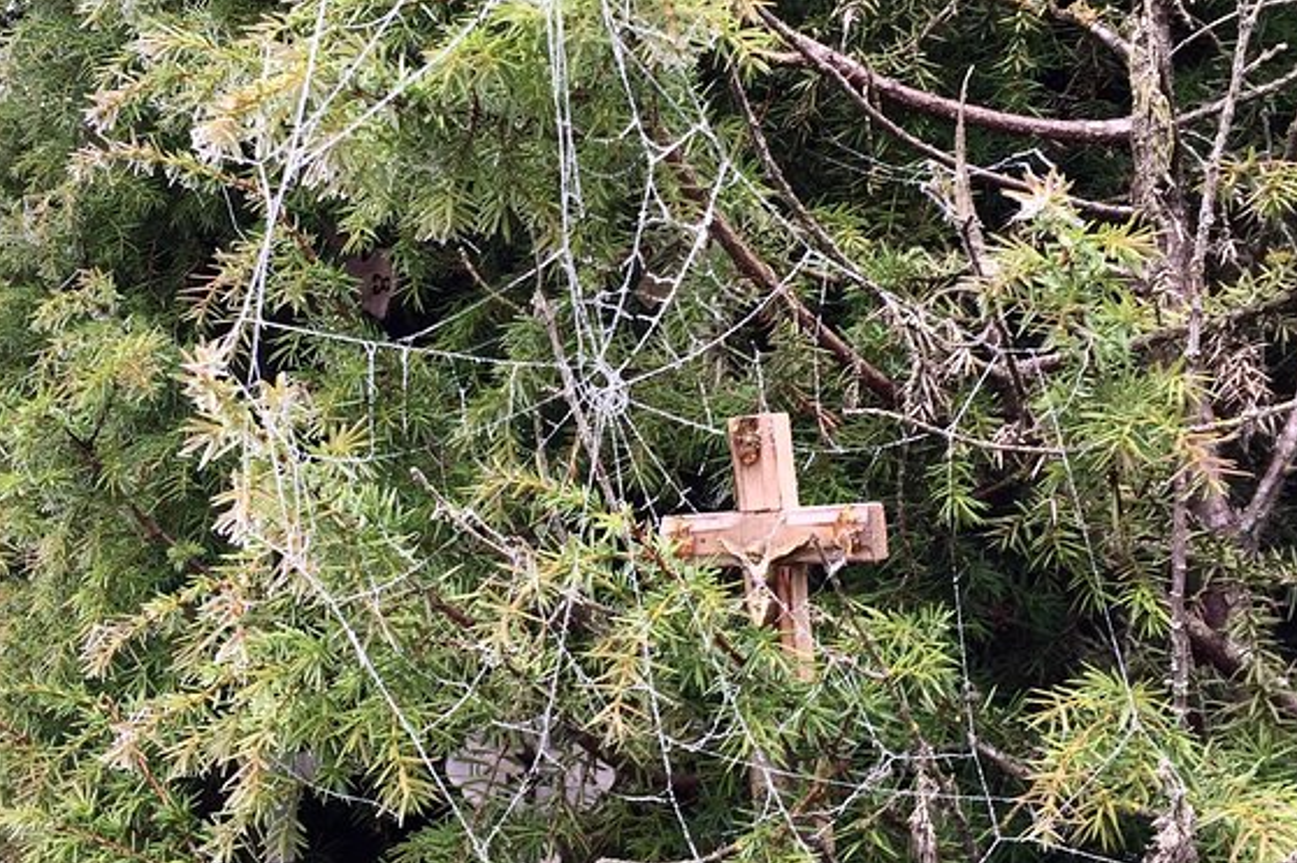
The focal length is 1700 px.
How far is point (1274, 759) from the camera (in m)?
0.700
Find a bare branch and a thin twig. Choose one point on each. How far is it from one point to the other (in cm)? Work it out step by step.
Bare branch: pixel (945, 103), depth: about 80.1 cm
Thin twig: pixel (785, 291), depth: about 70.0 cm
Offset in the image plane: about 13.0 cm
Depth offset = 80.1 - 70.0 = 10.1 cm
Total distance = sqrt(offset in the image plane^2 + depth offset^2) = sqrt(13.0^2 + 10.1^2) = 16.5 cm
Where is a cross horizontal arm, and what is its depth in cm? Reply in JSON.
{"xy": [783, 534], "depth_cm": 69.1}
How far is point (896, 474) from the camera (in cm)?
79.9
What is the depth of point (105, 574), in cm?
93.4
